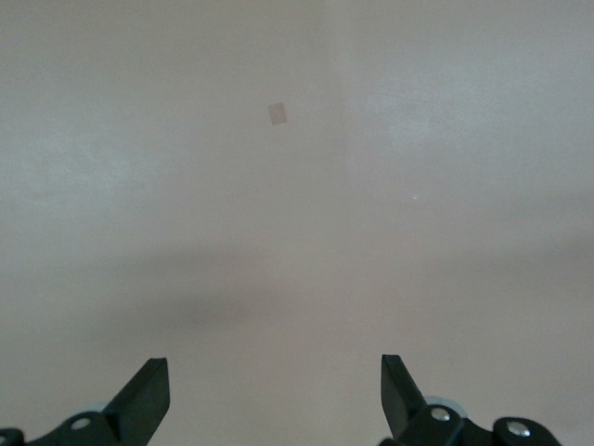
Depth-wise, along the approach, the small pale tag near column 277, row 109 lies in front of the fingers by 391 mm.
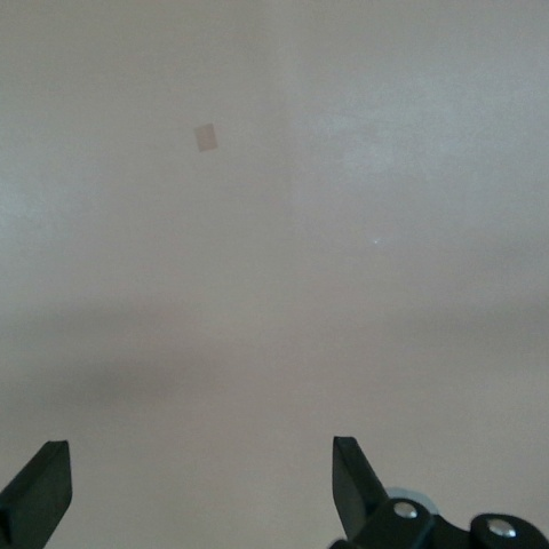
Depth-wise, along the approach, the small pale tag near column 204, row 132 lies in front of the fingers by 390 mm.
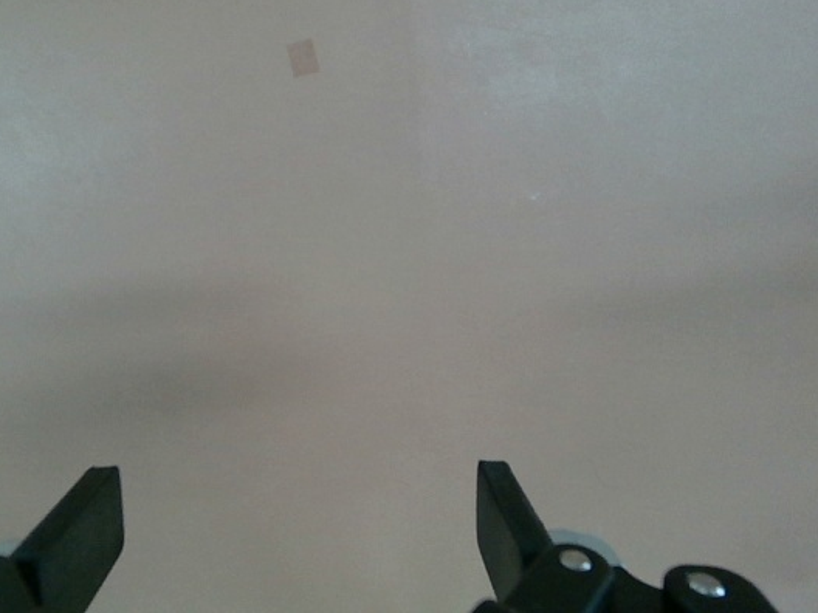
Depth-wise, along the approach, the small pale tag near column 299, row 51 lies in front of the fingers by 390 mm.
